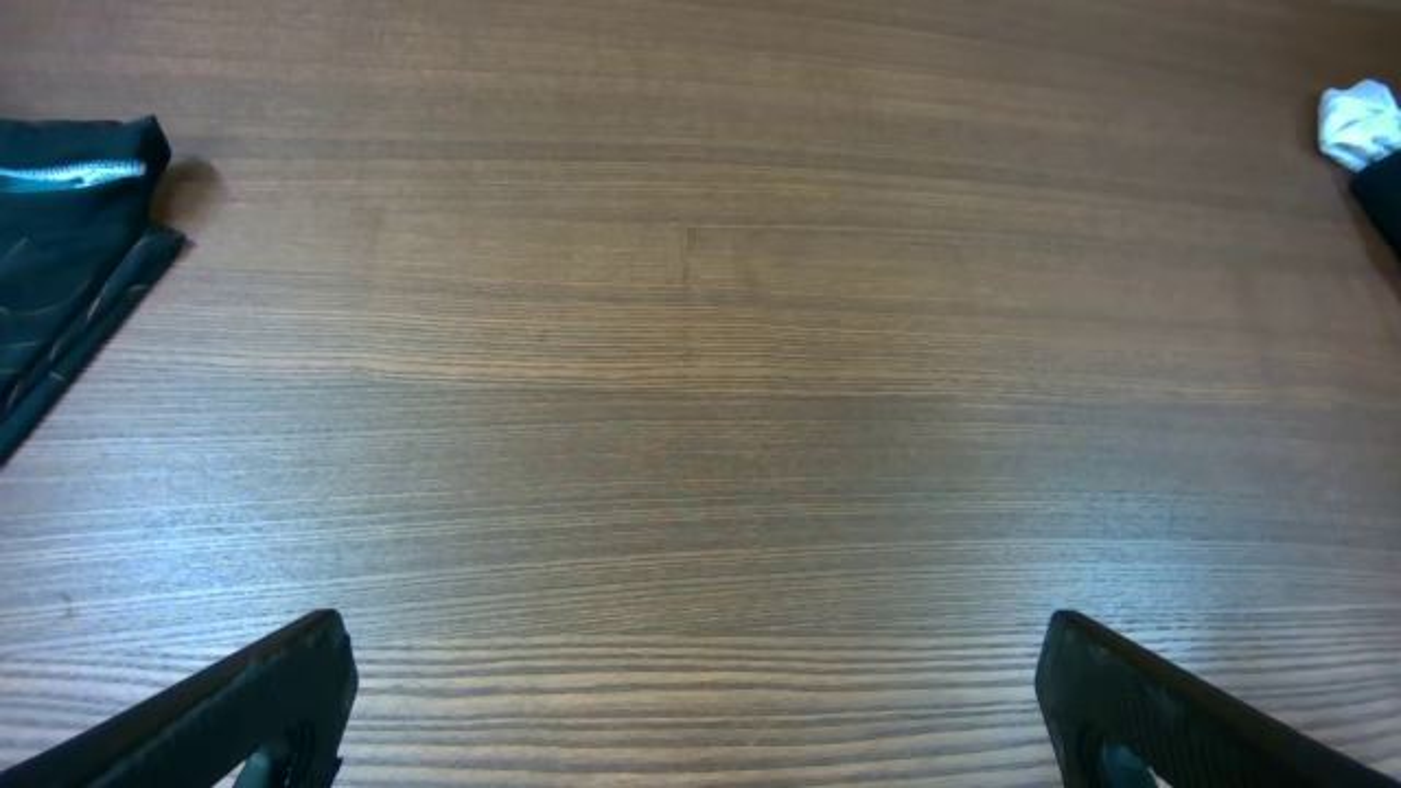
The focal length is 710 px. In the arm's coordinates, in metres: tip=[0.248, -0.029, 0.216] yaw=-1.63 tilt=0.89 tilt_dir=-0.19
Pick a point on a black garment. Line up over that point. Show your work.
Black garment: at (84, 250)
Where the gripper would land: (610, 691)
Error right in the image ≈ -0.247 m
Error up in the image ≈ 0.178 m
Image right, in the arm's axes = (cos(yaw), sin(yaw)) = (cos(-1.63), sin(-1.63)) = (-0.059, -0.998)
Image up, in the arm's axes = (-sin(yaw), cos(yaw)) = (0.998, -0.059)
Move = error right × image right + error up × image up = -0.247 × (-0.059, -0.998) + 0.178 × (0.998, -0.059) = (0.192, 0.236) m
Target = tip + move = (0.248, -0.029) + (0.192, 0.236) = (0.440, 0.207) m
Length of the move = √(0.192² + 0.236²) = 0.304 m
Lined up already (within 0.02 m)? 0.304 ≥ 0.02, so no
